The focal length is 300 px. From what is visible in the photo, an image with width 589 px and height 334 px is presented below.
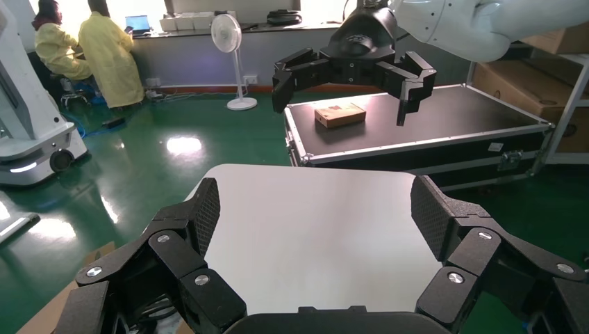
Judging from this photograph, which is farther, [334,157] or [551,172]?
[551,172]

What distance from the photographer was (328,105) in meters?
1.85

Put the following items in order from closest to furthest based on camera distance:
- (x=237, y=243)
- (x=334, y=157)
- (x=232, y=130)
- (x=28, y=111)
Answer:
1. (x=237, y=243)
2. (x=334, y=157)
3. (x=28, y=111)
4. (x=232, y=130)

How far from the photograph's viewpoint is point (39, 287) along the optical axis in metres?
1.50

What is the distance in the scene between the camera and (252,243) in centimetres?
61.5

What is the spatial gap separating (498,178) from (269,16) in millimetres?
2736

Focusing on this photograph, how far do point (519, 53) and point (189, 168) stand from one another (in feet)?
9.49

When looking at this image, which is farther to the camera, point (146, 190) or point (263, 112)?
point (263, 112)

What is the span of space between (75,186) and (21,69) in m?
0.88

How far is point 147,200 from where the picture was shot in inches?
81.86

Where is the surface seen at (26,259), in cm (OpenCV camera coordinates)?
(-148.5, 48.8, 165.4)

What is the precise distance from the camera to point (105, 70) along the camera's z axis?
3257 millimetres

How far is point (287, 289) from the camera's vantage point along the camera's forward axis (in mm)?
517

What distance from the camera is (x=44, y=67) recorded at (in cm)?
362.5

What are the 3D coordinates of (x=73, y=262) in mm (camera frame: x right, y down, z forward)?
(-1208, 500, 1629)

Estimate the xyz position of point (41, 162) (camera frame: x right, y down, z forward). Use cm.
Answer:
(-190.1, -6.2, 224.2)

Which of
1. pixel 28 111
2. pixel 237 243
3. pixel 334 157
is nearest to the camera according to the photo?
pixel 237 243

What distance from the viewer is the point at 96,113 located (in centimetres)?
340.8

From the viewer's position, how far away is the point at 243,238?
0.63m

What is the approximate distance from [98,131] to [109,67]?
2.516 feet

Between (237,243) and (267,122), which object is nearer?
(237,243)

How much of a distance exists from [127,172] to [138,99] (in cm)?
162.5

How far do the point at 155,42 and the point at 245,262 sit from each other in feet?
12.24
